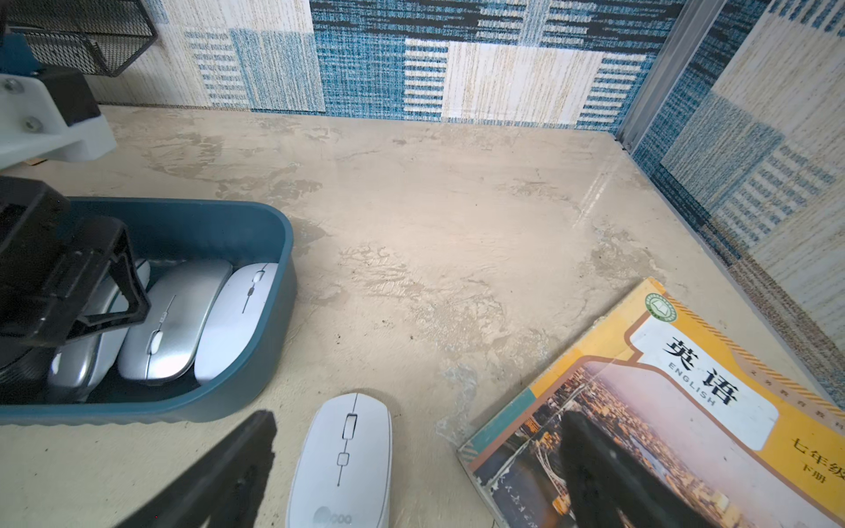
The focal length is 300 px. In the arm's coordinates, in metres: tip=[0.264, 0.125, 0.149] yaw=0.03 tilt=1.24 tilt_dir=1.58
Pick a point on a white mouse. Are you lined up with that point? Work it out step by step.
White mouse: pixel (341, 479)
Going straight down, the gripper lands at: (409, 502)
Gap right in the picture ≈ -0.041 m
Gap up in the picture ≈ 0.006 m
Picture right, in the arm's axes = (cos(yaw), sin(yaw)) = (cos(0.03), sin(0.03)) = (1.000, 0.030)
Picture up, in the arm's axes = (-sin(yaw), cos(yaw)) = (-0.030, 1.000)
Move = gap right * picture right + gap up * picture up = -0.041 * (1.000, 0.030) + 0.006 * (-0.030, 1.000) = (-0.041, 0.005) m
New position = tip + move = (0.264, 0.125) + (-0.041, 0.005) = (0.223, 0.130) m
Length of the move = sqrt((-0.041)^2 + 0.005^2) = 0.041 m
Lined up (within 0.02 m)? 0.041 >= 0.02, so no
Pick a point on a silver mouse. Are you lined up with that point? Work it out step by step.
Silver mouse: pixel (159, 343)
Going straight down, the gripper lands at: (409, 502)
Gap right in the picture ≈ -0.190 m
Gap up in the picture ≈ 0.083 m
Picture right, in the arm's axes = (cos(yaw), sin(yaw)) = (cos(0.03), sin(0.03)) = (1.000, 0.030)
Picture up, in the arm's axes = (-sin(yaw), cos(yaw)) = (-0.030, 1.000)
Move = gap right * picture right + gap up * picture up = -0.190 * (1.000, 0.030) + 0.083 * (-0.030, 1.000) = (-0.192, 0.077) m
New position = tip + move = (0.264, 0.125) + (-0.192, 0.077) = (0.072, 0.202) m
Length of the move = sqrt((-0.192)^2 + 0.077^2) = 0.207 m
Lined up (within 0.02 m)? 0.207 >= 0.02, so no
